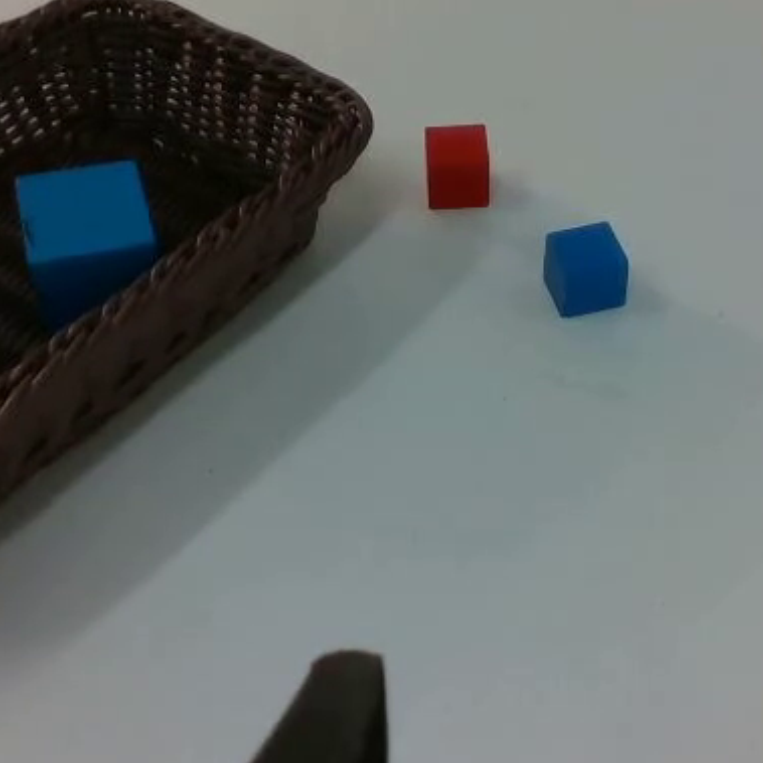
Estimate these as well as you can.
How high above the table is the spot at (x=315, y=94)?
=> 64 mm
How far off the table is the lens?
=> 379 mm
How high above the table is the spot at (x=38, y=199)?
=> 63 mm
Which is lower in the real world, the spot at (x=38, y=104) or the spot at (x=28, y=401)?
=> The spot at (x=38, y=104)
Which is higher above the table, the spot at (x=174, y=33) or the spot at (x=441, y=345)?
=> The spot at (x=174, y=33)
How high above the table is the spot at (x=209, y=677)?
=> 0 mm
